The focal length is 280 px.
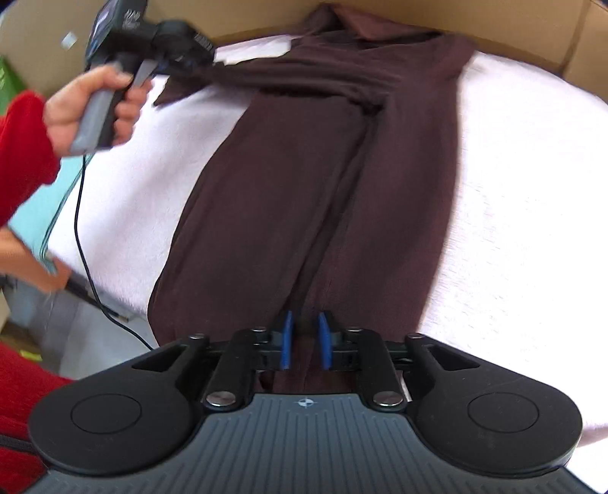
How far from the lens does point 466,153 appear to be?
207mm

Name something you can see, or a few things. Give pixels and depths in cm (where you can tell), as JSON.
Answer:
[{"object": "red sleeve", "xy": [22, 151]}, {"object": "dark maroon garment", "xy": [288, 182], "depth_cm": 21.1}, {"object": "black cable", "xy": [76, 227]}]

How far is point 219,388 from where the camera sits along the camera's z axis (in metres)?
0.061

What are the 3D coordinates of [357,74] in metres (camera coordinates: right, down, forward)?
(0.048, -0.180, 0.240)

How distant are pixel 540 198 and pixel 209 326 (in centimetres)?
27.3

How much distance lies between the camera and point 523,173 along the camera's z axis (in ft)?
0.615

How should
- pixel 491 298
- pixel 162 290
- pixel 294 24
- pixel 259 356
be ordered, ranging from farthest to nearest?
pixel 294 24
pixel 162 290
pixel 491 298
pixel 259 356

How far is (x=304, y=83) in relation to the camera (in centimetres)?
24.5

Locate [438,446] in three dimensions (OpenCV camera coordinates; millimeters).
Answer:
(25, 38, 41)

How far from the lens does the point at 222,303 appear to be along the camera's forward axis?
0.172 metres

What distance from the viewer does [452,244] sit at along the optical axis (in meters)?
0.180

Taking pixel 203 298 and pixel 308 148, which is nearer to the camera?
pixel 203 298

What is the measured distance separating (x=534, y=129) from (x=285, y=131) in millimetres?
260

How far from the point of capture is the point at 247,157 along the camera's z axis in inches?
9.00

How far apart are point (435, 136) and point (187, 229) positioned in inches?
8.55

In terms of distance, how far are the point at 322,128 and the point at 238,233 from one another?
116 millimetres

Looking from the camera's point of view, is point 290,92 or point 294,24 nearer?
point 290,92

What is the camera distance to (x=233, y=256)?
195 mm
